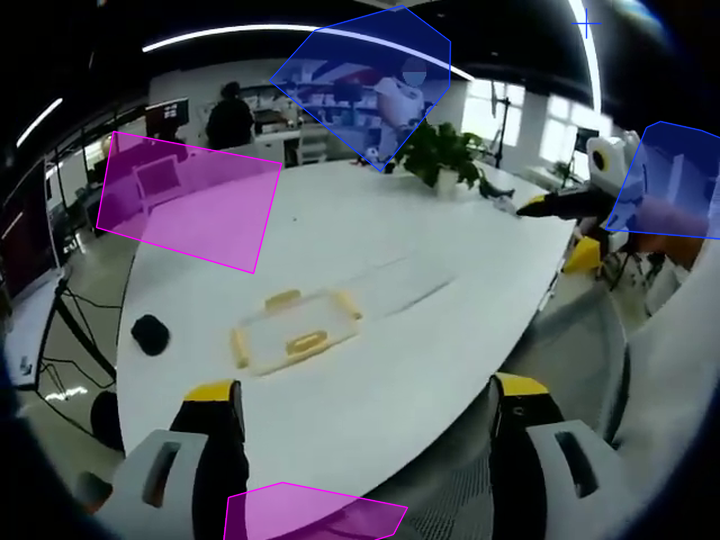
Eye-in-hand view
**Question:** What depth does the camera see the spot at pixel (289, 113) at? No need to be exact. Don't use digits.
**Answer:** three hundred fifty-six centimetres

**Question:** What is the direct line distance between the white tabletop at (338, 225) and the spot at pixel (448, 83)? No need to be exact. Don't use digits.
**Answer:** six hundred forty-eight centimetres

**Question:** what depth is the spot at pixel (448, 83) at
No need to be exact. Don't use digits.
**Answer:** four hundred forty-nine centimetres

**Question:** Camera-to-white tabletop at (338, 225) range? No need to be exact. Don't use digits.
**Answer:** sixty-two centimetres

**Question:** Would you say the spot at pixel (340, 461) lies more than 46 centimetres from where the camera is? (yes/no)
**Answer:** no

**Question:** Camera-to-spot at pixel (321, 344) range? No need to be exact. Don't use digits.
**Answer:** thirty-two centimetres

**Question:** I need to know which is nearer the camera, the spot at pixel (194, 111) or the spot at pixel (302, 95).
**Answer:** the spot at pixel (194, 111)

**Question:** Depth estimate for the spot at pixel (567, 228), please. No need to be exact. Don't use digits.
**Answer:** eighty-three centimetres

